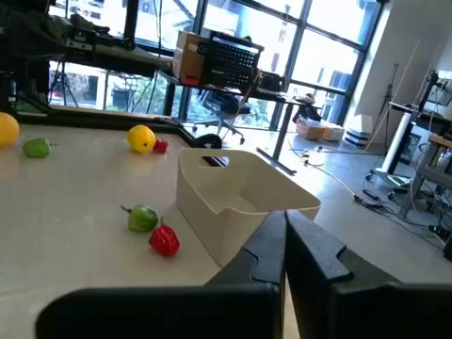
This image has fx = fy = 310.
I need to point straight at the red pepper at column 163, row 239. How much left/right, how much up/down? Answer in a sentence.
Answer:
Shift 0.120 m to the left and 0.139 m down.
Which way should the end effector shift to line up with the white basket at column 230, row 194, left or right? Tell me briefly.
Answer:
From what I can see, left.
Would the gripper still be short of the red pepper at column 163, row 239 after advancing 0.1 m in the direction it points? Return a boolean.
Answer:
true
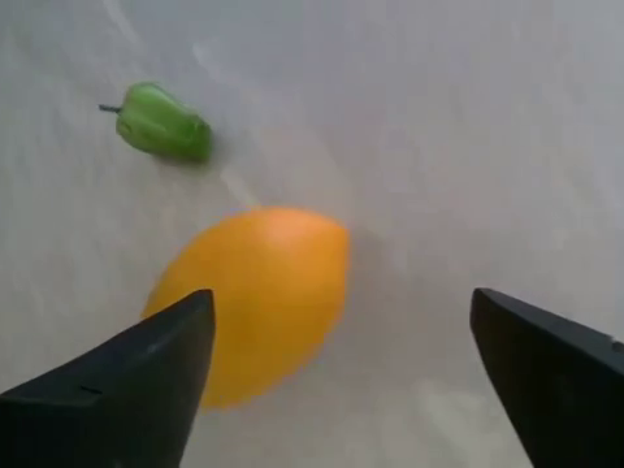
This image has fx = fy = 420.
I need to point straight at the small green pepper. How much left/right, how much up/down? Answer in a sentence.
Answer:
Shift 0.069 m to the left and 0.038 m up.
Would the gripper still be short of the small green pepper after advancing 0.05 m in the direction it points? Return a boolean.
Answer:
true
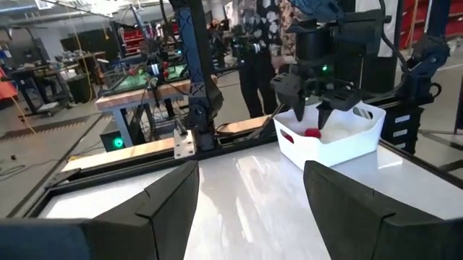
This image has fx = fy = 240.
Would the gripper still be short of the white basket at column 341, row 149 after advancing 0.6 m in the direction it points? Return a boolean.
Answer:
false
